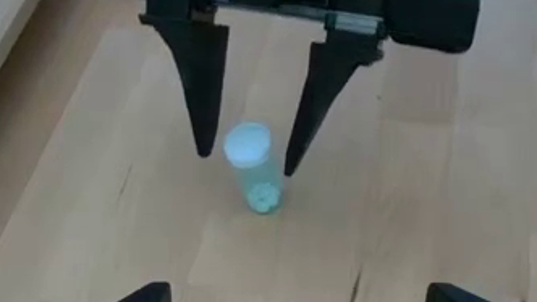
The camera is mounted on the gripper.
What's the small bottle @ [249, 139]'s width?
1) 2 inches
2) 1 inch
2)
Range to the small bottle @ [249, 139]?
1) 11 inches
2) 6 inches
3) 21 inches
1)
